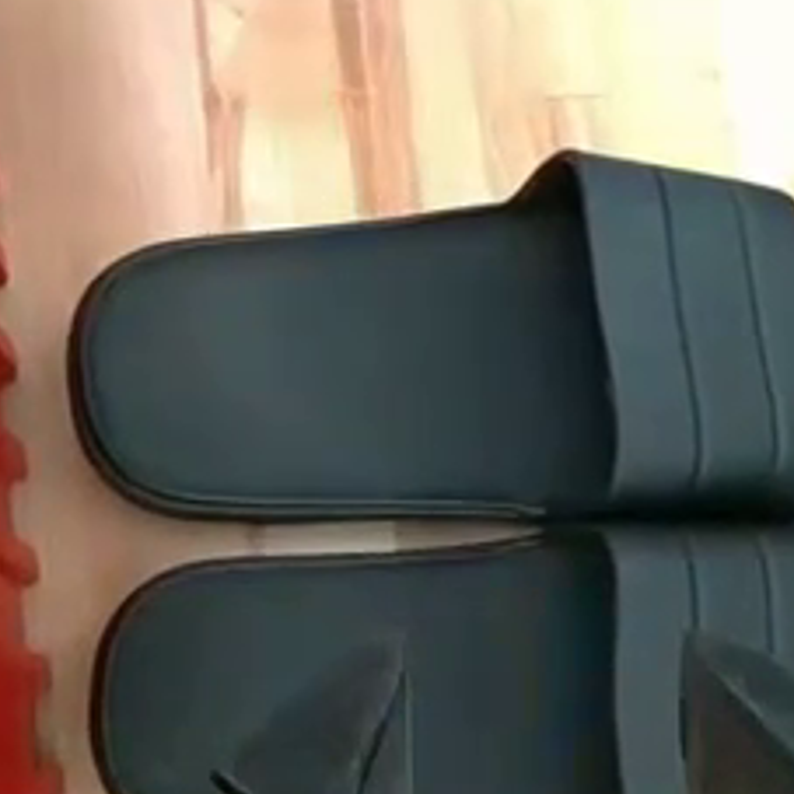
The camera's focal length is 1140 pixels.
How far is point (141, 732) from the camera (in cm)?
30.9
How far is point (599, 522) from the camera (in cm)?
32.4
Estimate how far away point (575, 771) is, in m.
0.322
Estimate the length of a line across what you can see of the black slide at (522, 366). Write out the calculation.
True size ~ 10.3 cm
Endpoints: (520, 194), (524, 512)
Size in the image = sqrt((524 - 520)**2 + (512 - 194)**2) = 318 px
